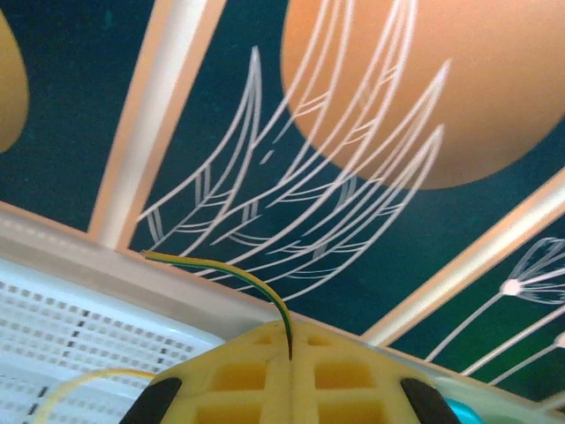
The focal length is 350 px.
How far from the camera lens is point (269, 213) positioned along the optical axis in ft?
1.110

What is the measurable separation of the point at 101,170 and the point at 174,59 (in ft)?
0.414

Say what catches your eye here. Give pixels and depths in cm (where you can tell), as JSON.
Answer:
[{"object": "white basket", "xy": [62, 331], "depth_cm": 33.5}, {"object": "yellow-green wire", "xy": [225, 268]}]

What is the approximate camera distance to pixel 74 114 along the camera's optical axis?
0.926 ft

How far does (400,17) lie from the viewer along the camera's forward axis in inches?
9.30

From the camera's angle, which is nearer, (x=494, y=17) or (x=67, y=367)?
(x=494, y=17)

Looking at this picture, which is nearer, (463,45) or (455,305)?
(463,45)

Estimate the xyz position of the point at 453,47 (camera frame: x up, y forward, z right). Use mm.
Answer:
(119, 246, 123)

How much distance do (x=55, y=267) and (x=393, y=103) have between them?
0.387 metres

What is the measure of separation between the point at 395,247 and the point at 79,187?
31.6 cm

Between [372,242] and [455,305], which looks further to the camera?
[455,305]

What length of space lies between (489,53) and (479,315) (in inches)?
12.32

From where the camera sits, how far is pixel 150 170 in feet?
1.026

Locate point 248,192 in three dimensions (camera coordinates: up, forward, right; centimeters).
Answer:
(2.0, 32.4, -3.0)

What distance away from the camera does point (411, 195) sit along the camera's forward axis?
323 mm

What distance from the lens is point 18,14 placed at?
0.788ft

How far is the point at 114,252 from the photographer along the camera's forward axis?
1.227 ft

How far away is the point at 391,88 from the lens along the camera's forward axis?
265 mm
